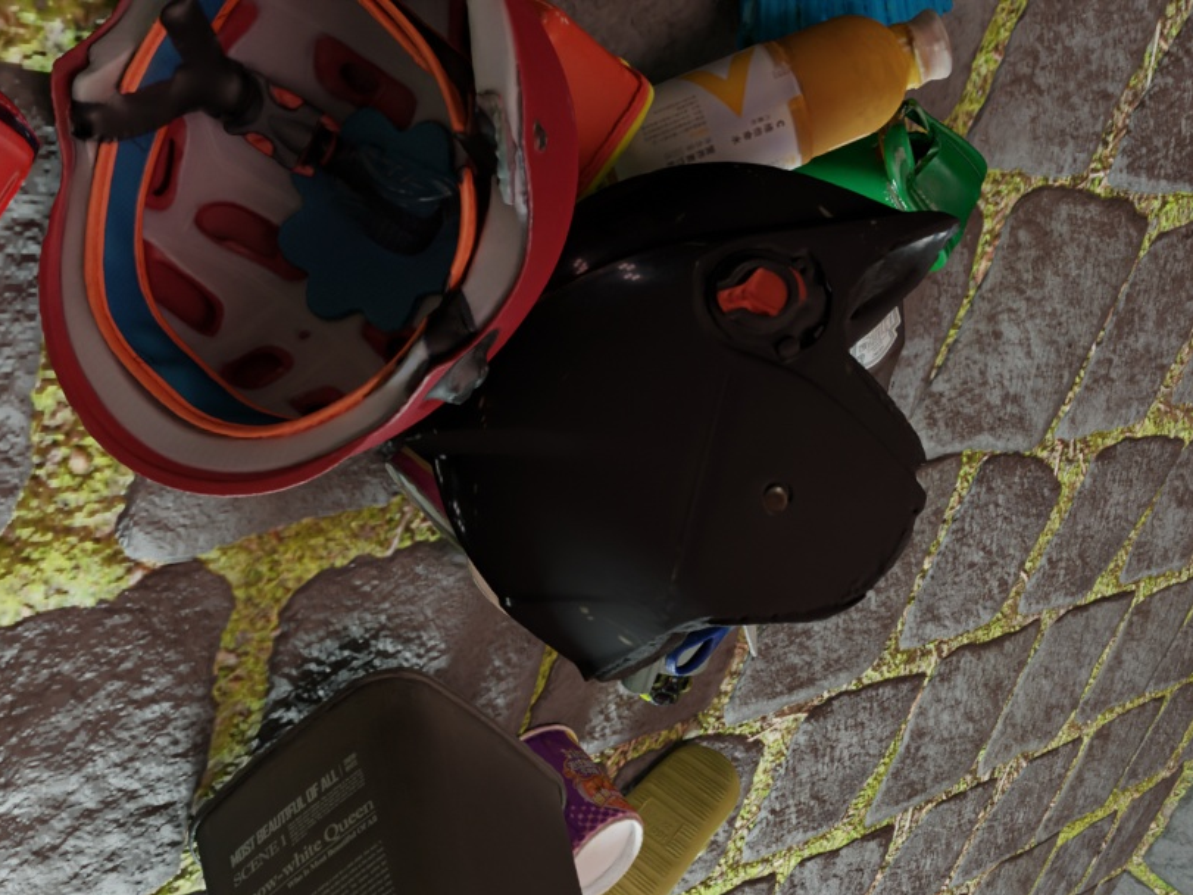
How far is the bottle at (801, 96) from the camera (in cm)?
72.5
